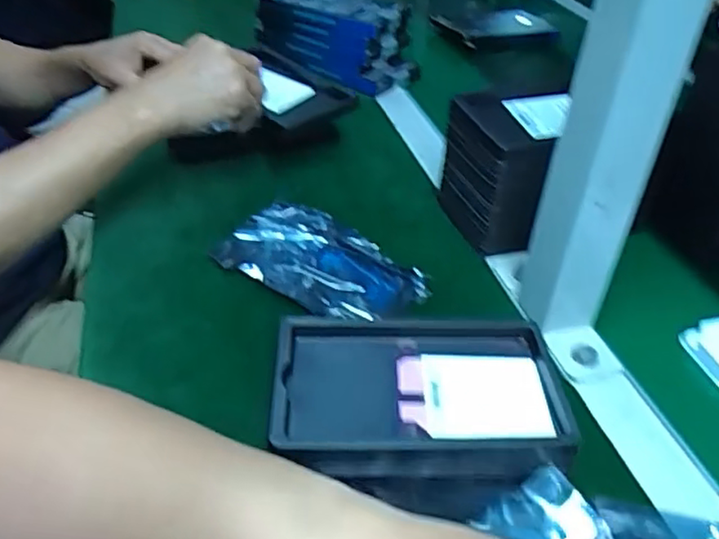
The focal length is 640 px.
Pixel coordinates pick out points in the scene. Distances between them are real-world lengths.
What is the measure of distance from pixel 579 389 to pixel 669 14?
0.233 m

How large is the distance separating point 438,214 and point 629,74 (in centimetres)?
23.4

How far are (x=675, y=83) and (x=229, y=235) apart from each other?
0.329 meters

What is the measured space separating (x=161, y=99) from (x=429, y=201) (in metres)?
0.242

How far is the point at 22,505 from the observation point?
26.2cm

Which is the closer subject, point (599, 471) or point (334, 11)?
point (599, 471)

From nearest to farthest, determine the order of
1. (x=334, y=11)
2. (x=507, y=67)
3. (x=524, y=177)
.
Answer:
1. (x=524, y=177)
2. (x=334, y=11)
3. (x=507, y=67)

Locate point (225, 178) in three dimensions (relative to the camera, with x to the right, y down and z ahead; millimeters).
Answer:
(-123, -85, 585)

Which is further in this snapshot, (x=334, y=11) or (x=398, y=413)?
(x=334, y=11)

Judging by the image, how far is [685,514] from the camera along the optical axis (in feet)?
1.141

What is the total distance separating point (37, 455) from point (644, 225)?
0.493 m

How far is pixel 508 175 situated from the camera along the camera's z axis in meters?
0.461

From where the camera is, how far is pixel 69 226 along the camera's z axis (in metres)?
0.928

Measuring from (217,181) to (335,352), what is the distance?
10.15 inches

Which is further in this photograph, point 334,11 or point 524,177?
point 334,11

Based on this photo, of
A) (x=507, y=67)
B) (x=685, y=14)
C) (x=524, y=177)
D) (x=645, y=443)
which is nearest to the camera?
(x=685, y=14)

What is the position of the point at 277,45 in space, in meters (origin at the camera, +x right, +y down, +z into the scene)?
(-0.106, -0.289, 0.793)

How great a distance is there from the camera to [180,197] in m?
0.567

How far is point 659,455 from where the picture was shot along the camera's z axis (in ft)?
1.253

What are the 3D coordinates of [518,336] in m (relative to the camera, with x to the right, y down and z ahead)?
(0.101, 0.041, 0.408)

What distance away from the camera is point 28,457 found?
26.4cm

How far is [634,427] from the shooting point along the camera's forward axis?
1.301 feet

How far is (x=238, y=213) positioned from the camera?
0.536 m
